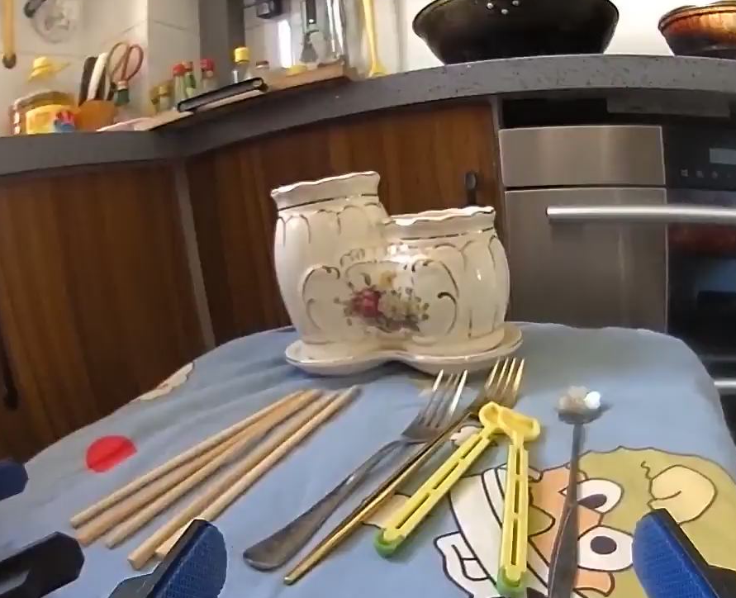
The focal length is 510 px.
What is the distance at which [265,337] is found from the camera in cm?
50.4

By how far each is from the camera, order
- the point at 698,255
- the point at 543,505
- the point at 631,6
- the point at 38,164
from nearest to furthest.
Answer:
the point at 543,505
the point at 38,164
the point at 698,255
the point at 631,6

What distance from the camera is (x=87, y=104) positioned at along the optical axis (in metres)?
0.997

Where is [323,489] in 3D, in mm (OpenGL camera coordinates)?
(-24, -93, -239)

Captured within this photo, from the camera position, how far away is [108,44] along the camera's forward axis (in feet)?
3.567

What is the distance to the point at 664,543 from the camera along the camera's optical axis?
0.082m

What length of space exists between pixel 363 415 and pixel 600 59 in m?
0.481

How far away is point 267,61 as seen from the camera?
1.268 m

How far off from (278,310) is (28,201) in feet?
1.312

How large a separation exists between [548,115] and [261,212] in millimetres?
419

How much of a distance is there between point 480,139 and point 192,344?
521mm

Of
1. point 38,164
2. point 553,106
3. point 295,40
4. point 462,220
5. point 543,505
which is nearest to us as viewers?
point 543,505

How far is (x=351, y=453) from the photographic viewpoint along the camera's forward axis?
0.273 metres

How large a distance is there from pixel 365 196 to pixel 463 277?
0.324 ft

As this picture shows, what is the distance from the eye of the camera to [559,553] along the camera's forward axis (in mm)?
164

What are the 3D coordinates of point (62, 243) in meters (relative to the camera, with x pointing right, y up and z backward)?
(-0.382, 0.083, -0.552)

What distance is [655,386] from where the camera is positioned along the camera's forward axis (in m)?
0.289

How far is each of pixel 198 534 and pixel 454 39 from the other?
33.20 inches

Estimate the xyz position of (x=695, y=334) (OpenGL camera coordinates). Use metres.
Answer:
(0.415, -0.032, -0.552)

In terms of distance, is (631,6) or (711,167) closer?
(711,167)

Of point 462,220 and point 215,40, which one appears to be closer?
point 462,220

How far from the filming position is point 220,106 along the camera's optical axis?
63.2 centimetres

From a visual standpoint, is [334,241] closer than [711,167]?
Yes
